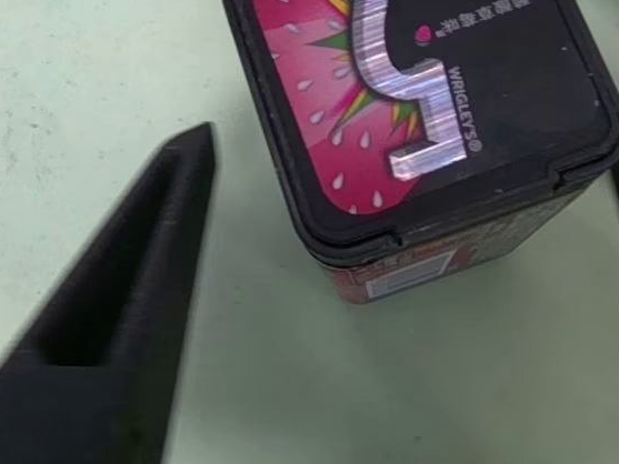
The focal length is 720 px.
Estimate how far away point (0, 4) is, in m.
0.181
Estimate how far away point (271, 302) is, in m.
0.161
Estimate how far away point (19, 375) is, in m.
0.075
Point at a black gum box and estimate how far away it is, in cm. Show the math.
Pixel: (438, 102)
Edge pixels: (265, 131), (584, 24)
Size in the image = √((584 − 265)² + (131 − 24)²) = 336 px
Actual size ≈ 4.1 cm
Distance = focal length × actual size ÷ size in the image = 720 × 4.1 ÷ 336 = 8.8 cm
